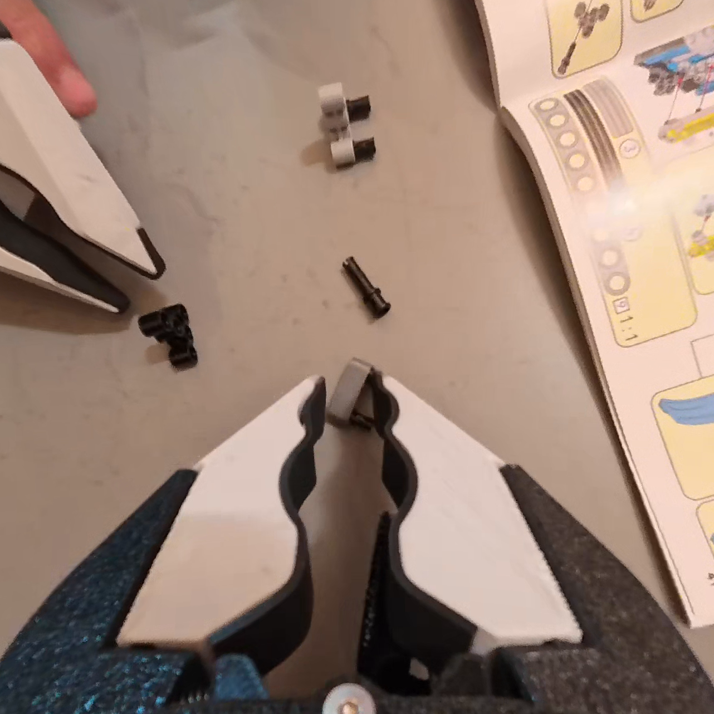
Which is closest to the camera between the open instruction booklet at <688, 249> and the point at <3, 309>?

the open instruction booklet at <688, 249>

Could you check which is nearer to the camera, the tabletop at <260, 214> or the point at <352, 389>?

the point at <352, 389>

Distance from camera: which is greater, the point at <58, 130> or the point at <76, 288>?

the point at <76, 288>

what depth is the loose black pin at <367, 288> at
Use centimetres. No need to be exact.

16 cm

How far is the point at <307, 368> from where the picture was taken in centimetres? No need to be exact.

17 cm

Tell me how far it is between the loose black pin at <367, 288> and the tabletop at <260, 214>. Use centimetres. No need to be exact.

5 cm

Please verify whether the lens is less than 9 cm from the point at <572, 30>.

no

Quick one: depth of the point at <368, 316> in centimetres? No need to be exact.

17 cm

